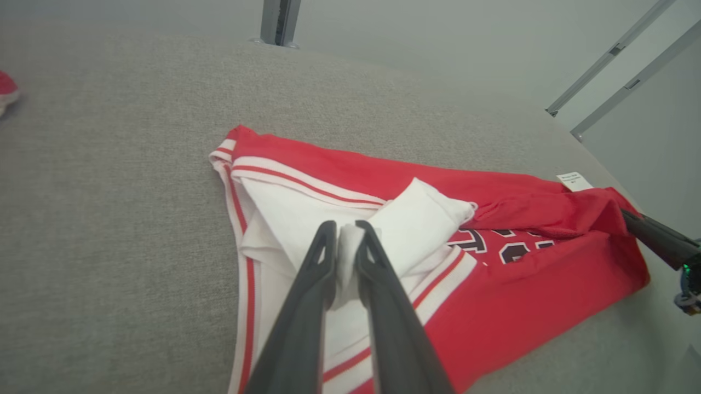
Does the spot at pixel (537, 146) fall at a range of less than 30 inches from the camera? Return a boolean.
True
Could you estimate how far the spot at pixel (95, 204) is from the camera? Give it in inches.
5.5 inches.
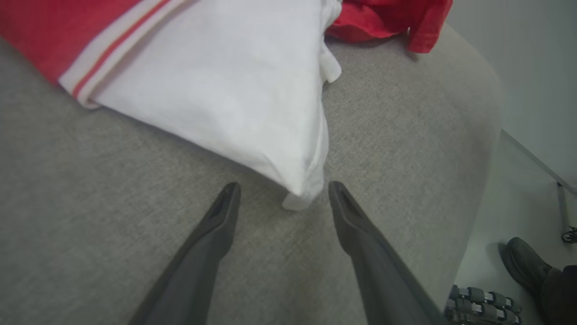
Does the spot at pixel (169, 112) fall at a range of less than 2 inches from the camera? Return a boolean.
False
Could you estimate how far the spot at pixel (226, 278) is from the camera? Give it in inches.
3.6 inches.
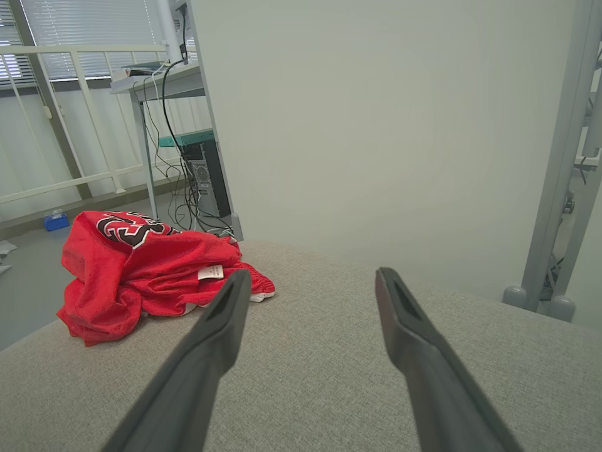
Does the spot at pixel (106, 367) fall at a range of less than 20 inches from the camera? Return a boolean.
True
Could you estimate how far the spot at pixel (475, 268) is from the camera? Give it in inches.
25.3 inches.
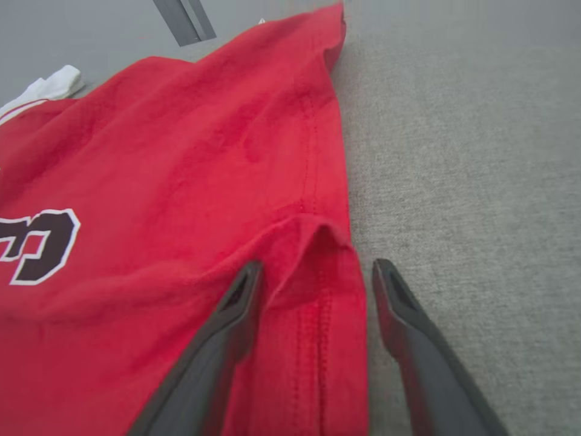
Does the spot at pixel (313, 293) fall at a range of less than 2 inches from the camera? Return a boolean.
False
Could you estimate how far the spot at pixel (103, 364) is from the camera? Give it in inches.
4.4 inches.
